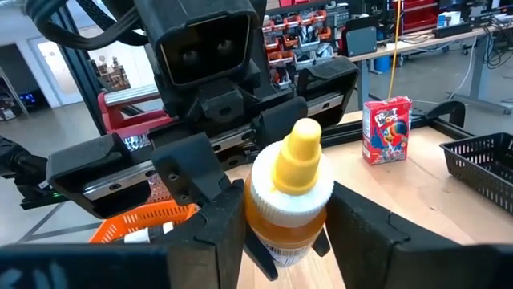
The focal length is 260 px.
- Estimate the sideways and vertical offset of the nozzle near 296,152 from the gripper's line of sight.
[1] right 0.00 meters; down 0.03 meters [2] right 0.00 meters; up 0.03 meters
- 2
